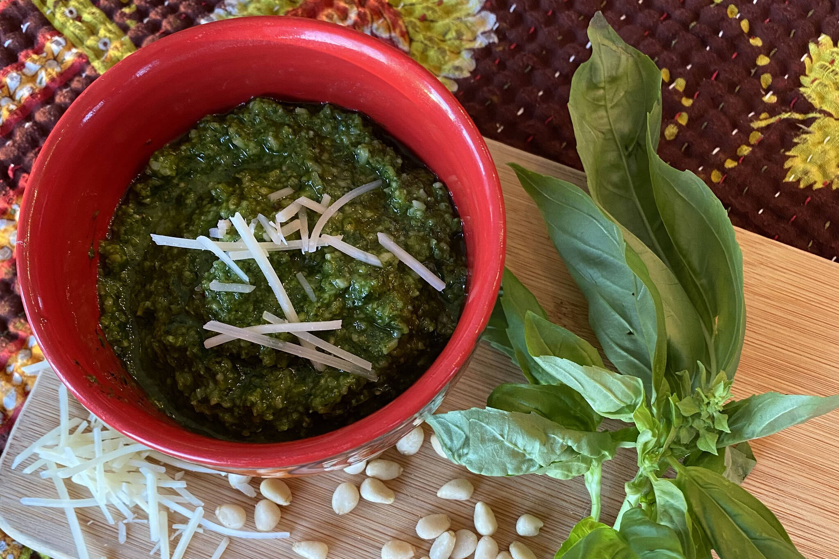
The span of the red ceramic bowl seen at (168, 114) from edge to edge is 4.7 inches.
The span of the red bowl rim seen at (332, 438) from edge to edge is 4.6 inches.
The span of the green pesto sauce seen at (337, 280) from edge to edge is 3.9 inches.
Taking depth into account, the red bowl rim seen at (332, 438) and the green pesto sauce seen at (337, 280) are 1.7 inches apart.
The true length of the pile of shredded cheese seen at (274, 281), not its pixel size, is 3.0 inches.
